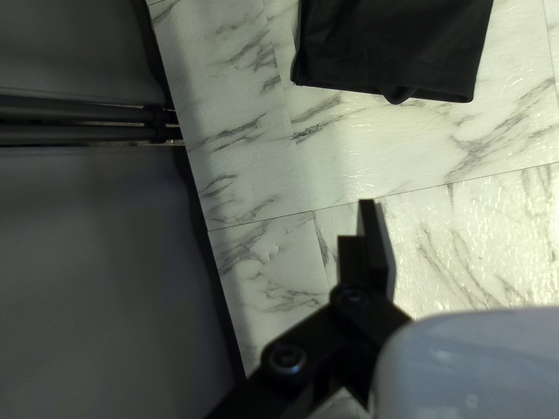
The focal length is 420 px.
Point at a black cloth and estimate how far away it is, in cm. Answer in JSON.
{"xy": [394, 48], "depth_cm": 47.0}
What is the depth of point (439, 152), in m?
0.505
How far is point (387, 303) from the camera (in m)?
0.100
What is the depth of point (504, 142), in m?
0.486
